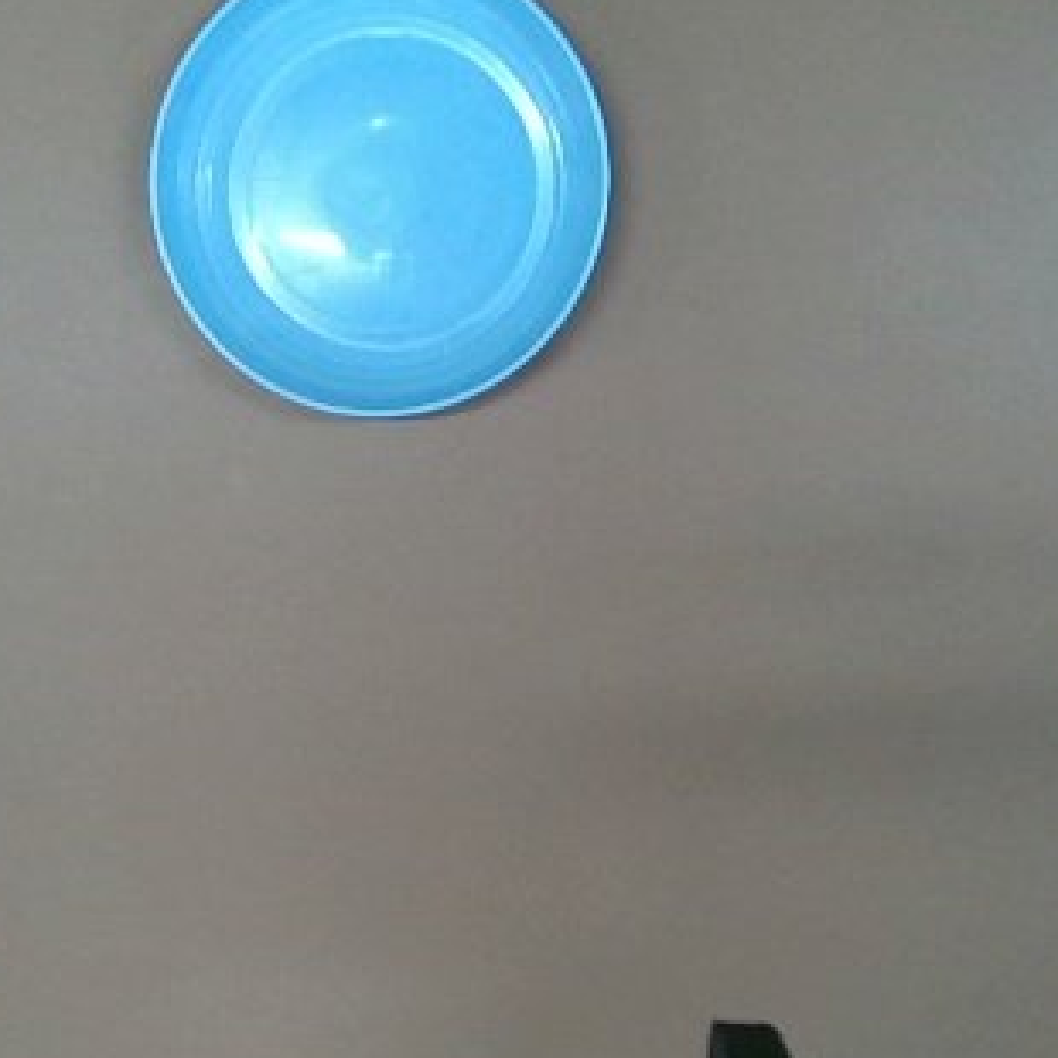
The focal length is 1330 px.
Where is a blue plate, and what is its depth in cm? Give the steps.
Location: (380, 175)
Opposite edges: (148, 180), (612, 180)
Size in pixels = 612 - 148 = 464 px
True size ≈ 20.1 cm
Distance = focal length · true size / size in pixels = 1330 · 20.1 / 464 = 57.6 cm
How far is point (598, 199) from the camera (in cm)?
56.9
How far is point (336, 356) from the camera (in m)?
0.59
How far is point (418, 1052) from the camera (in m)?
0.66
